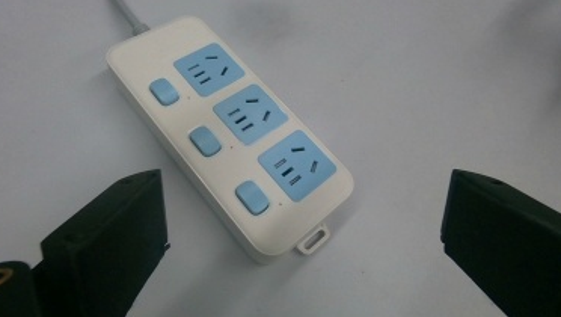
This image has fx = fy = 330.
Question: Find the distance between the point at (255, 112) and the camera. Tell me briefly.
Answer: The camera sees the point at (255, 112) at a depth of 0.199 meters.

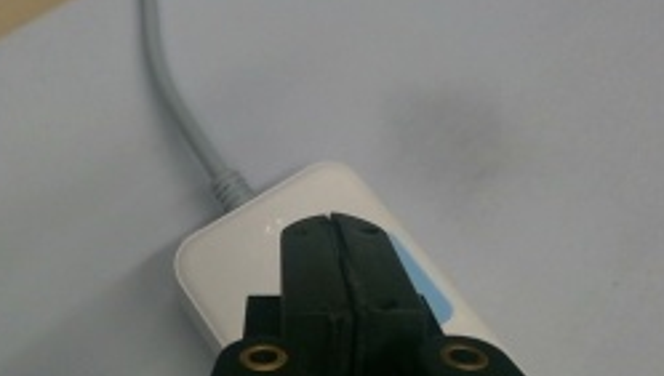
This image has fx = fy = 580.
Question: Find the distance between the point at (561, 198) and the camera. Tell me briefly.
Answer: The camera sees the point at (561, 198) at a depth of 0.246 meters.

